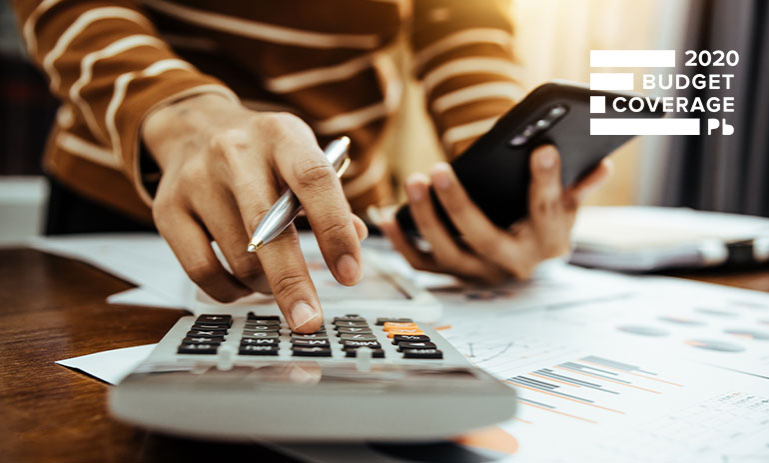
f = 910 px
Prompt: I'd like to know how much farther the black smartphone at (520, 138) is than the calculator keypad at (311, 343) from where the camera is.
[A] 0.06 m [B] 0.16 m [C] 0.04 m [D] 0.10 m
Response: B

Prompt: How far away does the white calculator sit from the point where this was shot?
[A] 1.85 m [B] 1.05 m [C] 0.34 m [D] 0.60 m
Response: C

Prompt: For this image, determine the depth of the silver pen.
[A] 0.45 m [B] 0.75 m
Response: A

